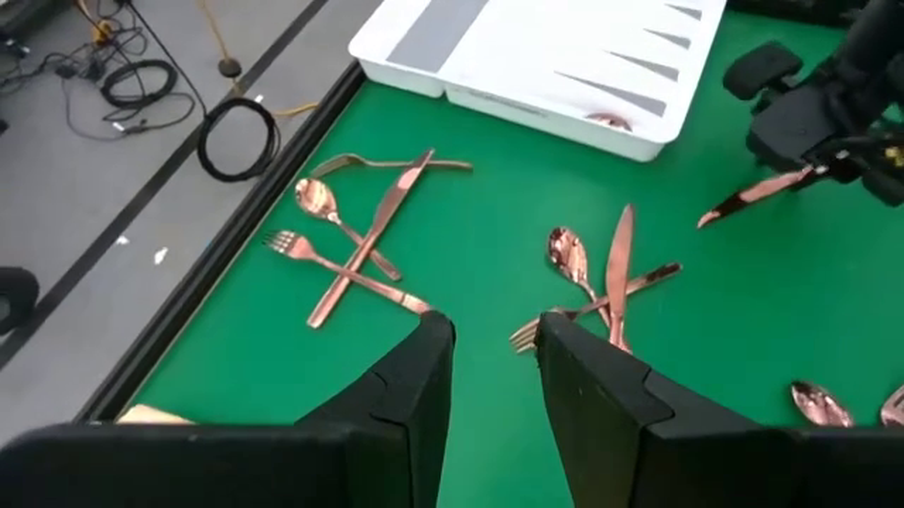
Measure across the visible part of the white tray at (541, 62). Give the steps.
Physical size ≈ 37.6 cm
Opposite edges: (372, 80), (698, 80)
Size in the image = 698 − 372 = 326 px
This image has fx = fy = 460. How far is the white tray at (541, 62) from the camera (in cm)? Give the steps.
Depth = focal length × physical size / size in the image = 460 × 37.6 / 326 = 53.1 cm
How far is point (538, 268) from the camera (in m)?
0.443
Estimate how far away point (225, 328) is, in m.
0.437
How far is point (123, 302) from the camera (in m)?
1.441
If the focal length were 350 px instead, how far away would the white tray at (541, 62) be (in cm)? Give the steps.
Depth = focal length × physical size / size in the image = 350 × 37.6 / 326 = 40.4 cm
